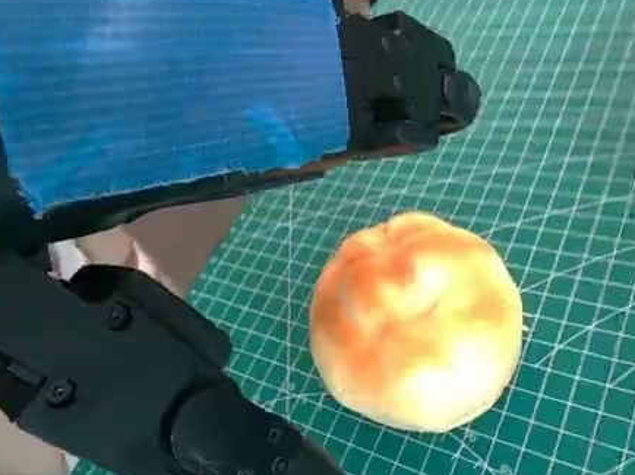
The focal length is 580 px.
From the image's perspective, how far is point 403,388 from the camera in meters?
0.174

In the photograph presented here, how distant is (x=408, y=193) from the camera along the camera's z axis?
10.69 inches

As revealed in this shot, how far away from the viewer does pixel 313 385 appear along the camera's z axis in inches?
9.06

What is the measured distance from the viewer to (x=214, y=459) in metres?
0.092

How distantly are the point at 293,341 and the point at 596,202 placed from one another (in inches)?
5.44

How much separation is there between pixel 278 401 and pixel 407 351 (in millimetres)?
79

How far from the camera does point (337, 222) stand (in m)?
0.279

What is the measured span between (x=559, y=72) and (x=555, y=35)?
0.097 ft

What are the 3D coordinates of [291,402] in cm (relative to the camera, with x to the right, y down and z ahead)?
(-1.0, 6.7, 23.0)

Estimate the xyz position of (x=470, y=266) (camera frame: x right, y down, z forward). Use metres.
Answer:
(0.050, 0.010, 0.184)

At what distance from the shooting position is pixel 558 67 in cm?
28.1

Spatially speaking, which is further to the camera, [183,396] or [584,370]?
[584,370]

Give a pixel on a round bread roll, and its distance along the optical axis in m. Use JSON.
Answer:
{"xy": [419, 320], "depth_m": 0.177}

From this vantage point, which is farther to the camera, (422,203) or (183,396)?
(422,203)

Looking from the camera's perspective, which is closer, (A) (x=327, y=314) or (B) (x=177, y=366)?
(B) (x=177, y=366)

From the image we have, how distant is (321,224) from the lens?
0.283 m

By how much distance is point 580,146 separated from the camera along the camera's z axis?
24.7 centimetres

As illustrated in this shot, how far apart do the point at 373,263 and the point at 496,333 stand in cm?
4.7
